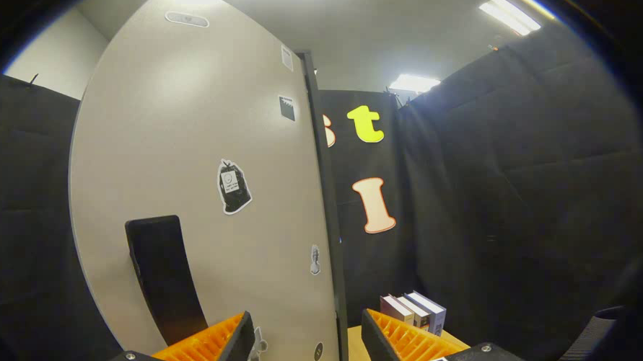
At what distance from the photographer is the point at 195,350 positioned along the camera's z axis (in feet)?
0.23

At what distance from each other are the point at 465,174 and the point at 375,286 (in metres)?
0.76

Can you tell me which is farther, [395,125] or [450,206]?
[395,125]

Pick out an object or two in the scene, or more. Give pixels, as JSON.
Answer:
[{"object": "tall grey cabinet door", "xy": [187, 163]}, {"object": "dark strap", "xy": [591, 339]}, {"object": "dark vertical handle", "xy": [163, 278]}]

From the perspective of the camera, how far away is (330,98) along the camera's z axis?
4.503 feet

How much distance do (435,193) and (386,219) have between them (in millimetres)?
302

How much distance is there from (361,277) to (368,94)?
1240mm

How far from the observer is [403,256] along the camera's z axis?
1.10 metres

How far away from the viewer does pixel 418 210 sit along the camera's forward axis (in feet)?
3.76

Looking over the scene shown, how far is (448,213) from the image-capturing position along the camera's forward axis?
102.5cm

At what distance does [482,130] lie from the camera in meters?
0.81

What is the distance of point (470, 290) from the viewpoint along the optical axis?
0.80 meters

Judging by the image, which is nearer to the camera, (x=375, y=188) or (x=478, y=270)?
(x=478, y=270)

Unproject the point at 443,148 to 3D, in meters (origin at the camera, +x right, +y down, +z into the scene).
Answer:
(0.608, -0.203, 1.071)

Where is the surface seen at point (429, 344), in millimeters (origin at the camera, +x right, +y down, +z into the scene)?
(55, 87, 77)

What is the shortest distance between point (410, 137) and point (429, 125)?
0.523 ft

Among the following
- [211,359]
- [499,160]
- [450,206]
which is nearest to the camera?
[211,359]

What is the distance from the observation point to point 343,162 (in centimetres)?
124.4
